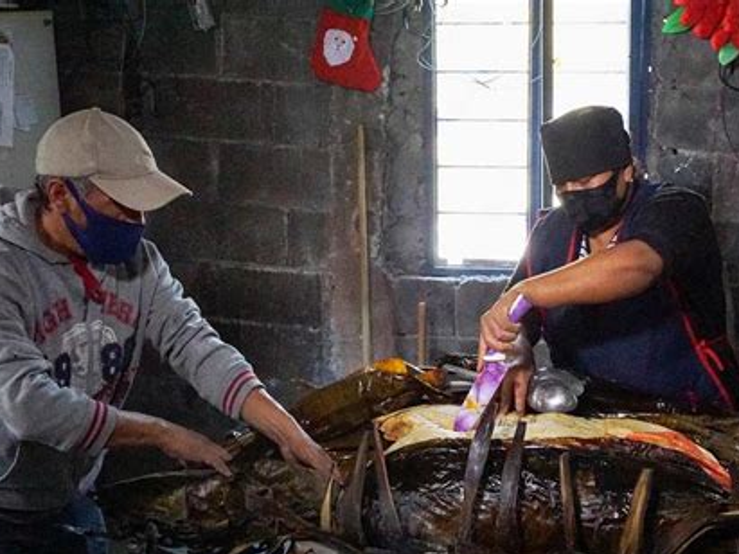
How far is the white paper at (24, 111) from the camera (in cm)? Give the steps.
Edge pixels: (25, 95), (26, 132)
Real size ≈ 12.5 cm
Apparent size = sqrt((26 - 25)^2 + (132 - 95)^2) = 37 px
Focal length ≈ 1220 px
Depth = focal length * real size / apparent size = 1220 * 12.5 / 37 = 412.2 cm
